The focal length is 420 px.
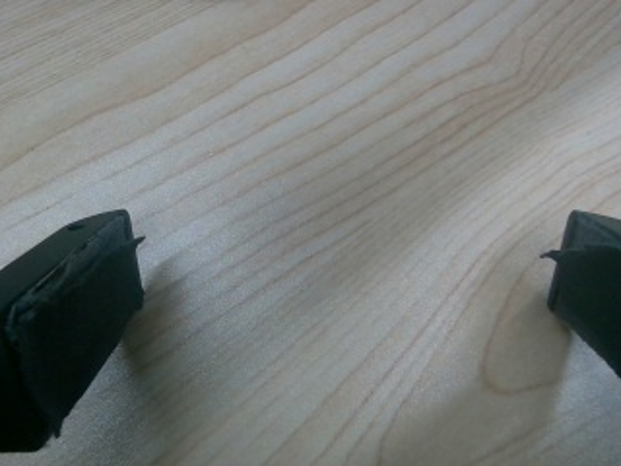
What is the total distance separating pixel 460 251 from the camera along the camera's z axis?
10.9 centimetres

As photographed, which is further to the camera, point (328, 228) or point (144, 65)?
point (144, 65)

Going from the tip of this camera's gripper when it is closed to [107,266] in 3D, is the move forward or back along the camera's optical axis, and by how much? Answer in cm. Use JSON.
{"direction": "back", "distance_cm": 3.6}

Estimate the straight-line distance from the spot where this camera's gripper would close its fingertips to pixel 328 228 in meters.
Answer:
0.006

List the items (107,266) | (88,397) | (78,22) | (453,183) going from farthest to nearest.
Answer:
(78,22) > (453,183) > (88,397) > (107,266)

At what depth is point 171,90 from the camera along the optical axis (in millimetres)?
129

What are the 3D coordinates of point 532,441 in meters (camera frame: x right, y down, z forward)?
(0.050, 0.047, 0.093)

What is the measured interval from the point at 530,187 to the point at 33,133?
5.64 inches

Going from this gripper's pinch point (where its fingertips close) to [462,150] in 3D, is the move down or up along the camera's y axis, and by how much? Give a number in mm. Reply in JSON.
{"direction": "up", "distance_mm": 26}

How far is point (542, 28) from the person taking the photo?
138 millimetres

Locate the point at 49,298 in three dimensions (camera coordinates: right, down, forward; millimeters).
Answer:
(-38, 9, 60)

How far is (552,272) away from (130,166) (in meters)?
0.12

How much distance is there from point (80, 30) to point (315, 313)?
12.0cm

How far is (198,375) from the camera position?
0.321 ft

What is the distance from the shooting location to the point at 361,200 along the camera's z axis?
0.12 m

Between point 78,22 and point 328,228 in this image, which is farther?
point 78,22

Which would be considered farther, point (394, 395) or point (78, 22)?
point (78, 22)

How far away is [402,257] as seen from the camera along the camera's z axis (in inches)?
4.29

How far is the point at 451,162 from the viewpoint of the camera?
0.12 m

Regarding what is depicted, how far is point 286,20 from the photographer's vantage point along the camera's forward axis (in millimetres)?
139

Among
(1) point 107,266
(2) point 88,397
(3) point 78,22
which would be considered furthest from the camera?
(3) point 78,22

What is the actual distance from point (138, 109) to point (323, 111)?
0.06m

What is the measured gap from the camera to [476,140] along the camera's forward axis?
12.2 centimetres

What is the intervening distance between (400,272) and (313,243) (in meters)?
0.02

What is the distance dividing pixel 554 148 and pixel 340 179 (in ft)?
0.21

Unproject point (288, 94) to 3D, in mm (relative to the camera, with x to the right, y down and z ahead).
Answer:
(-7, -42, 128)

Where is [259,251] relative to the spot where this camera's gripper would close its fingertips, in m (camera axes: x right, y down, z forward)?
(-0.024, 0.003, -0.002)
